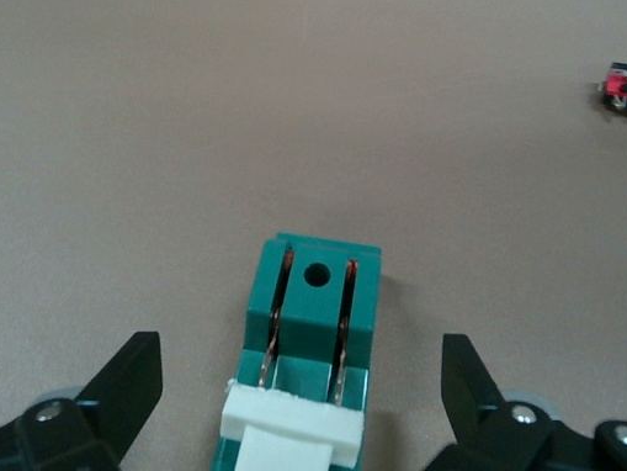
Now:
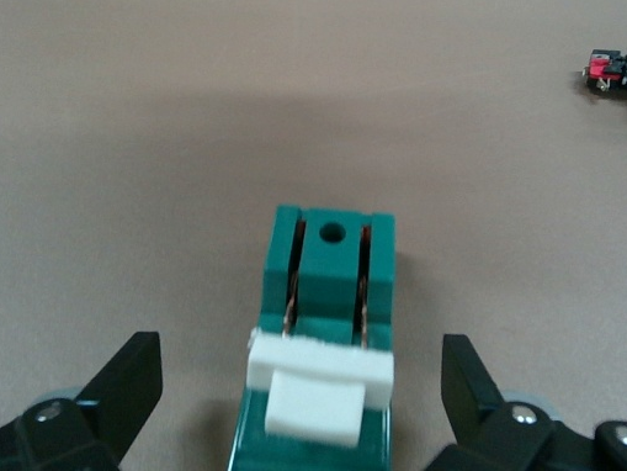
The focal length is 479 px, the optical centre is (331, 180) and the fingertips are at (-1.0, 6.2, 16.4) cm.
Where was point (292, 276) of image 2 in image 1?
[275, 314]
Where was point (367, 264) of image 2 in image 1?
[349, 305]
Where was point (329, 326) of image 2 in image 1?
[308, 367]
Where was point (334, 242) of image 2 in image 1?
[318, 285]
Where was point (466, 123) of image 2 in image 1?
[471, 137]
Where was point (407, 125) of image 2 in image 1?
[410, 135]
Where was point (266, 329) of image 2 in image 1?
[243, 379]
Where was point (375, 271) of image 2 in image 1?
[354, 319]
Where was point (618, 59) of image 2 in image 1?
out of view
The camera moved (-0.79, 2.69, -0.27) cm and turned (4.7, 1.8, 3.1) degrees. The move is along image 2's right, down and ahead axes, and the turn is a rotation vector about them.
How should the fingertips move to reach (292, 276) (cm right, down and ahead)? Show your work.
In image 1: (275, 314)
Lens distortion: small
With the camera's turn undone = (275, 314) rotated by (-4.7, -1.8, -3.1) degrees = (267, 361)
Parallax in y = 361 − 276 = 85 px
Pixels from centre = 361 − 180 = 181 px
Depth = (focal length × move down − pixels from centre × move ahead) ÷ parallax = (479 × 2.69 − 181 × (-0.27)) ÷ 85 = (1288.51 − (-48.87)) ÷ 85 = 1337.38 ÷ 85 = 15.7 cm
Right of the camera = (x − centre x) × depth ÷ focal length = (292 − 331) × 15.7 ÷ 479 = -1.3 cm
Down from the camera = (y − centre y) × depth ÷ focal length = (276 − 180) × 15.7 ÷ 479 = 3.1 cm
From the fingertips = (right, down, depth) − fingertips = (-1.3, 3.1, 15.7) − (-1.0, 6.2, 16.4) = (-0.3, -3.1, -0.7) cm
Between the fingers? no
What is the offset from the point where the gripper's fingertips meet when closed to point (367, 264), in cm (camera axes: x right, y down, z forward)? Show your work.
In image 1: (349, 305)
Lens distortion: small
With the camera's turn undone = (349, 305) rotated by (-4.7, -1.8, -3.1) degrees = (342, 347)
Parallax in y = 347 − 264 = 83 px
Pixels from centre = 347 − 180 = 167 px
Depth = (focal length × move down − pixels from centre × move ahead) ÷ parallax = (479 × 2.69 − 167 × (-0.27)) ÷ 83 = (1288.51 − (-45.09)) ÷ 83 = 1333.6 ÷ 83 = 16.1 cm
Right of the camera = (x − centre x) × depth ÷ focal length = (367 − 331) × 16.1 ÷ 479 = 1.2 cm
Down from the camera = (y − centre y) × depth ÷ focal length = (264 − 180) × 16.1 ÷ 479 = 2.8 cm
From the fingertips = (right, down, depth) − fingertips = (1.2, 2.8, 16.1) − (-1.0, 6.2, 16.4) = (2.2, -3.4, -0.3) cm
Between the fingers? no
